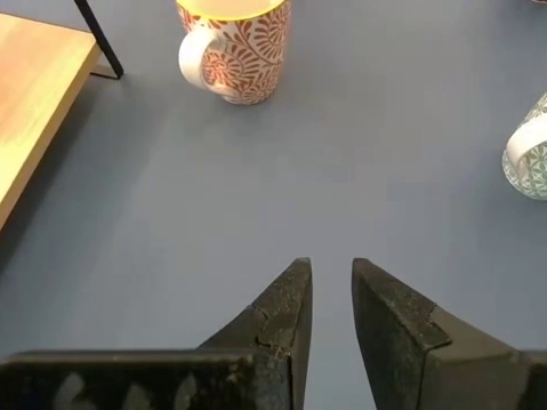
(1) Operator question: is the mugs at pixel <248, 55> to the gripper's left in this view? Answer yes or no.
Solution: yes
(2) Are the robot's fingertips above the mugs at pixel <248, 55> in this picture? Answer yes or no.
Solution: no
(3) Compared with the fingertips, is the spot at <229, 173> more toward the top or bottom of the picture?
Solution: top
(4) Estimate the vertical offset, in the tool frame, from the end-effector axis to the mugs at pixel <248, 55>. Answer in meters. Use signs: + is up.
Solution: 0.07
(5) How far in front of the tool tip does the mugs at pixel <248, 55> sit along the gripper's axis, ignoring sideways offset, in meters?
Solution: 0.20
